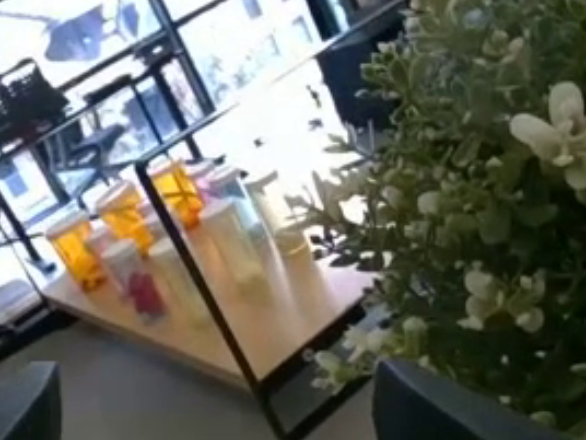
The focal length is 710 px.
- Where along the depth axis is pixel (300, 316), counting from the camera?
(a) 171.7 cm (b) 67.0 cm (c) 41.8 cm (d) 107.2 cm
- c
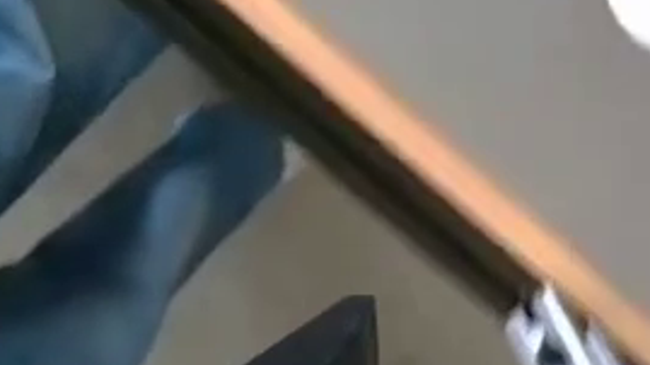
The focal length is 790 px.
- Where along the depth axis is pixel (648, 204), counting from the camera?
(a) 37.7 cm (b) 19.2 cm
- b
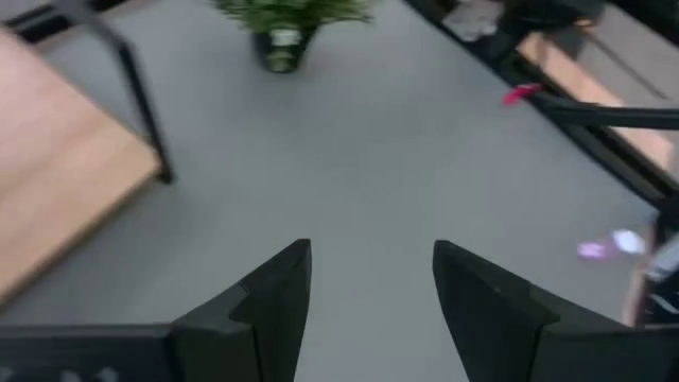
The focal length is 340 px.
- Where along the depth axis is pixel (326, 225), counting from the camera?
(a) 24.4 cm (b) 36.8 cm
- b
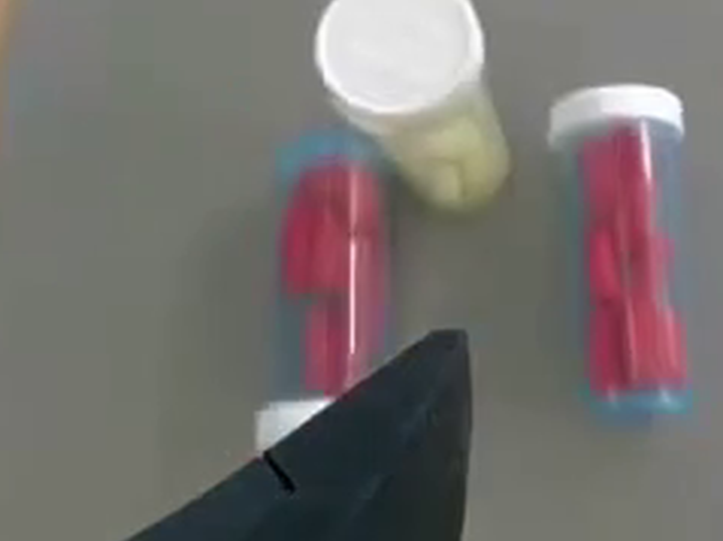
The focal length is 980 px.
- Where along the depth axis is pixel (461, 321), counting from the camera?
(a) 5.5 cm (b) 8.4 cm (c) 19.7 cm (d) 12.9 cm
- c
